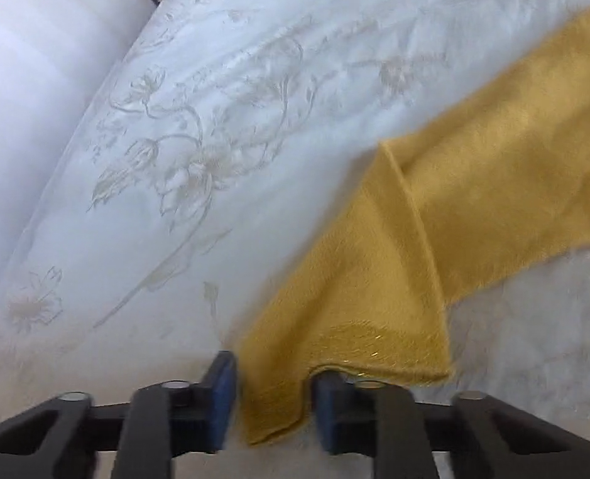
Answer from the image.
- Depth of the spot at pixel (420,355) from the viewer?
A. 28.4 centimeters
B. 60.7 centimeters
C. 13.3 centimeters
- C.
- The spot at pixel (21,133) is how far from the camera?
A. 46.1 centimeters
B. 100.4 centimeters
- B.
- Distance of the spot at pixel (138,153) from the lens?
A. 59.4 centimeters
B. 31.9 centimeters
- B.
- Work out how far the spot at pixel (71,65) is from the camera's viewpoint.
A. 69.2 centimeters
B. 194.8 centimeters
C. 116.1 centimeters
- C.
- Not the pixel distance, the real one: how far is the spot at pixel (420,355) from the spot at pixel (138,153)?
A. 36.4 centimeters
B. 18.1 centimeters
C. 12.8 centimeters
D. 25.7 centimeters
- D.
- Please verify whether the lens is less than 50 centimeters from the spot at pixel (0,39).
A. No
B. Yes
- A.
